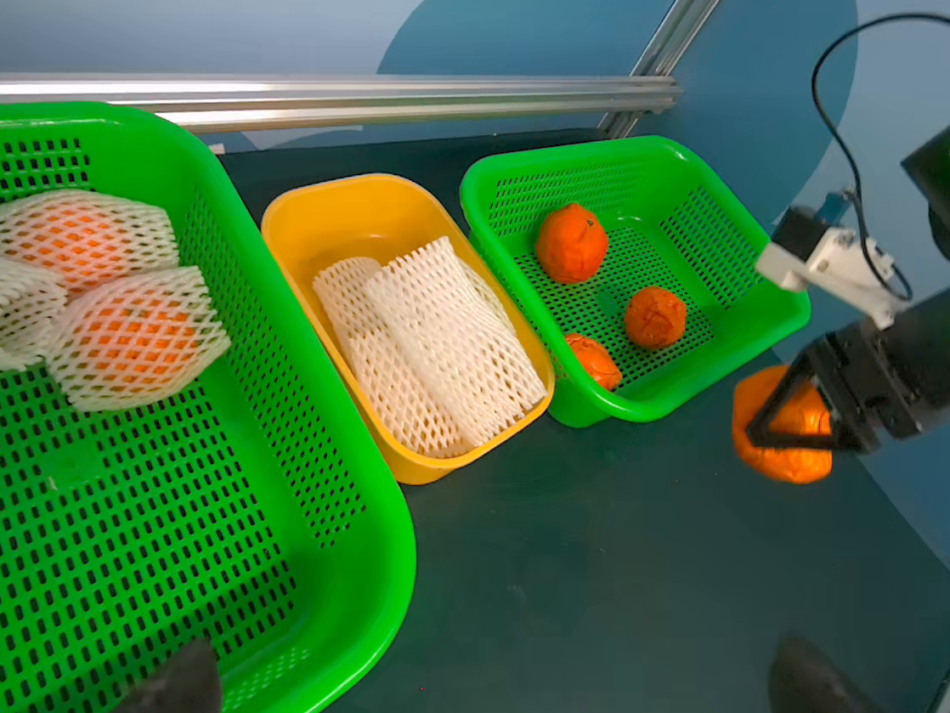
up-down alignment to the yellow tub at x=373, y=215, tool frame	down 0.073 m
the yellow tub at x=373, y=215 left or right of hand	left
